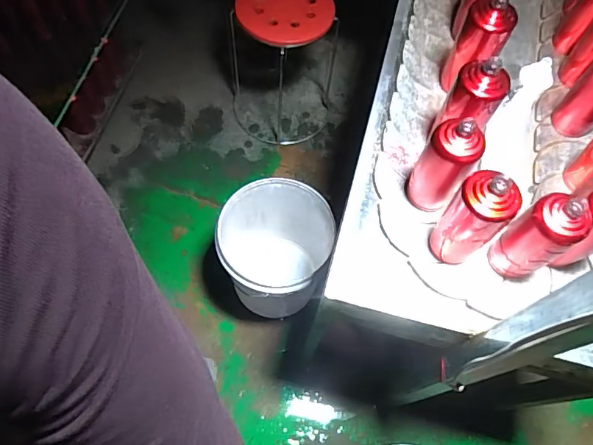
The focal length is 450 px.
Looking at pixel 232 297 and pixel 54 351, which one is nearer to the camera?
pixel 54 351

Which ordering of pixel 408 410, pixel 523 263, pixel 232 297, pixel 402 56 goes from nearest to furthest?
1. pixel 523 263
2. pixel 402 56
3. pixel 408 410
4. pixel 232 297

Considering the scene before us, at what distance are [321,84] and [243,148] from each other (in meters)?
0.431

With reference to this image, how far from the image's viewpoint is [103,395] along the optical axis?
174 millimetres

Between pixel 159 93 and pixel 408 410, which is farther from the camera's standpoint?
pixel 159 93

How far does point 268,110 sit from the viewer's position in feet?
6.052

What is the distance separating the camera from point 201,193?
167.7 cm

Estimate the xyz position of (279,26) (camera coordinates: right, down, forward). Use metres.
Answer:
(-0.052, -0.593, 1.440)

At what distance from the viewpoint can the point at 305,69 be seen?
1.901 metres

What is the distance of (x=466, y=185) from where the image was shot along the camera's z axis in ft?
2.158

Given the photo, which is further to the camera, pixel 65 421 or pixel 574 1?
pixel 574 1

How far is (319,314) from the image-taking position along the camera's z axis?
1.106 meters

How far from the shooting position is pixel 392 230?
31.79 inches

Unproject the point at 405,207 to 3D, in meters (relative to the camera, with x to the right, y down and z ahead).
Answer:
(0.196, -0.025, 0.827)

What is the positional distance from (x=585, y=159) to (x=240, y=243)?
102.3 cm

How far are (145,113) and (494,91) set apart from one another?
1.487 meters

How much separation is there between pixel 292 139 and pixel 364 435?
1.104 meters

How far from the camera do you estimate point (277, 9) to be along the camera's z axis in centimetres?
149.8

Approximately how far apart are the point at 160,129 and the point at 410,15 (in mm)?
1112

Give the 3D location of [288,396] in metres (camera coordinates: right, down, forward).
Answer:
(-0.024, 0.523, 1.313)

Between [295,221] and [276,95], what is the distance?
761mm

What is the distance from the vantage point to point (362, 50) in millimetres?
1775

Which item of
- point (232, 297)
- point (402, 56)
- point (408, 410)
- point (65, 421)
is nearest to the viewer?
point (65, 421)
